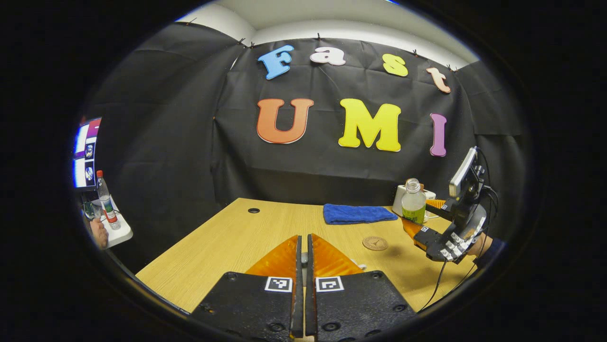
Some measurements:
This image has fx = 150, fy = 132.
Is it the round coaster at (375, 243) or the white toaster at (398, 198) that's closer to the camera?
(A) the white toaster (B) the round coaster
B
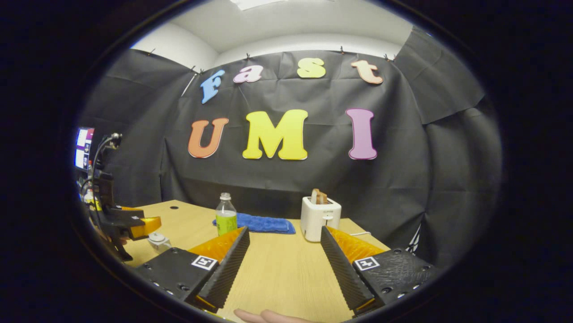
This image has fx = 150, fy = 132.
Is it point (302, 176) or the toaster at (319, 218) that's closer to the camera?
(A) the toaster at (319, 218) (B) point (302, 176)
A
